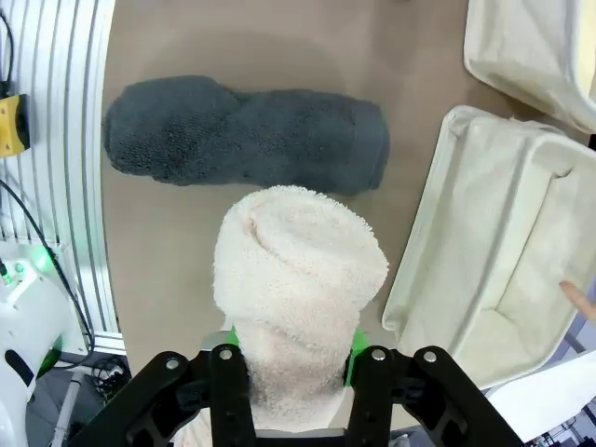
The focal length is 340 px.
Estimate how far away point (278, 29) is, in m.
0.24
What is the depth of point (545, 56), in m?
0.18
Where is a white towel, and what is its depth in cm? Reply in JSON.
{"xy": [301, 263], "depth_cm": 11.0}
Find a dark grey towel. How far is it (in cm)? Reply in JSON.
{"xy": [181, 130], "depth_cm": 20.3}
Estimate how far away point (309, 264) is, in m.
0.11
